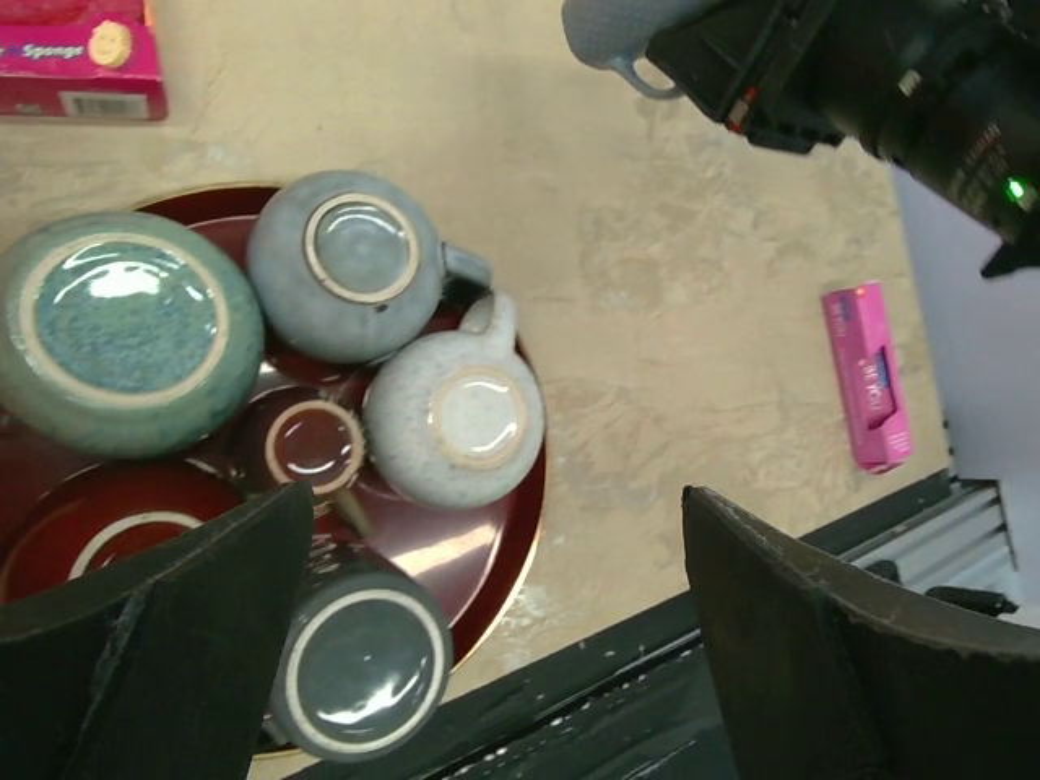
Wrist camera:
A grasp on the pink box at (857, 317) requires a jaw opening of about 5.0 centimeters.
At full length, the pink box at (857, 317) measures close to 16.6 centimeters.
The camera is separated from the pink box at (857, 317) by 55.1 centimeters.
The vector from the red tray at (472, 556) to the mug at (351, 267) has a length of 19.7 centimeters.
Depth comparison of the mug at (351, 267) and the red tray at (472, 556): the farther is the red tray.
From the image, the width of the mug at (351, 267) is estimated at 9.0 centimeters.
